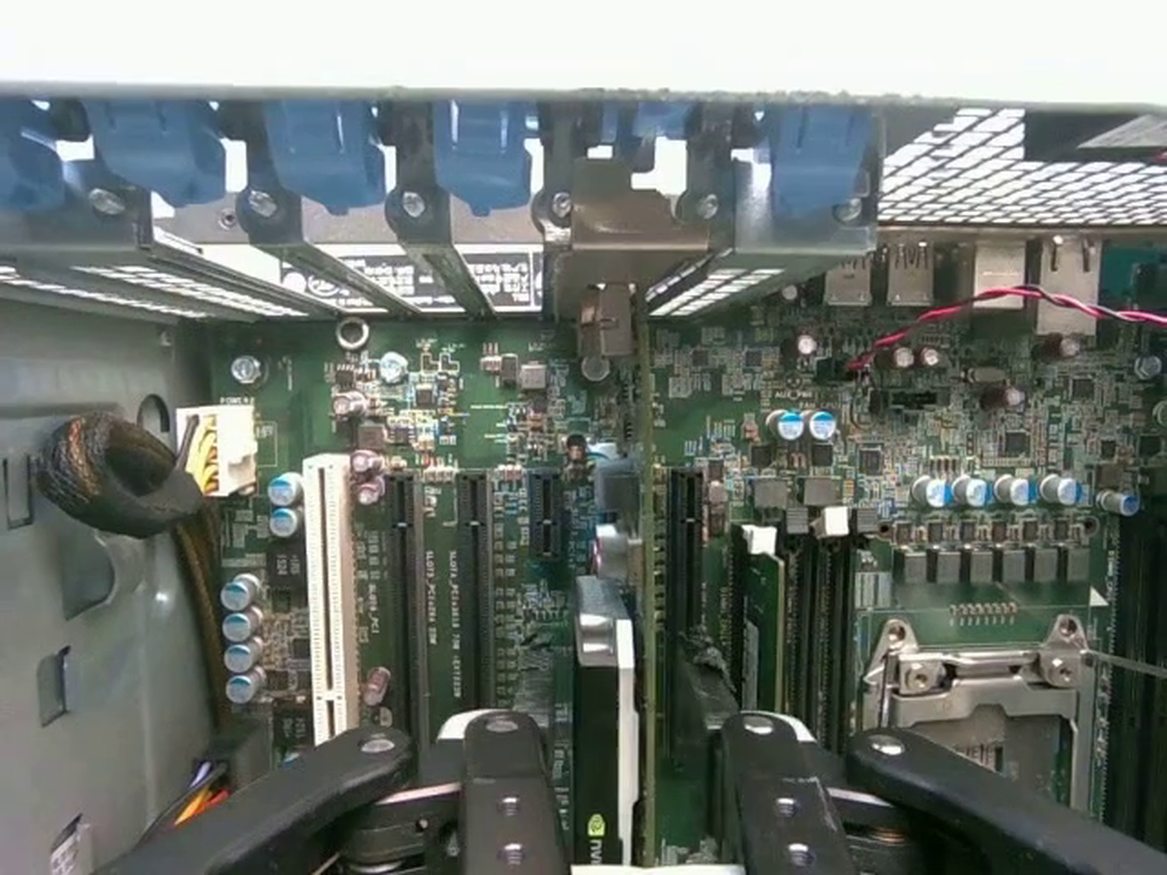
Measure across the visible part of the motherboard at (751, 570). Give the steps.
Physical span ~ 27.0 cm
Edges: (227, 612), (1118, 541)
Span in pixels = sqrt((1118 - 227)**2 + (612 - 541)**2) = 894 px
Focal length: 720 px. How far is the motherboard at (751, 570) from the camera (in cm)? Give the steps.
Depth = focal length * physical span / span in pixels = 720 * 27.0 / 894 = 21.7 cm
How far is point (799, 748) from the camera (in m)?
0.101
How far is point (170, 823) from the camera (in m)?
0.172
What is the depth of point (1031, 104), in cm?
6.2
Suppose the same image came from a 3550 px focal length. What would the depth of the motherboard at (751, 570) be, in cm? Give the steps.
Depth = focal length * physical span / span in pixels = 3550 * 27.0 / 894 = 107.2 cm
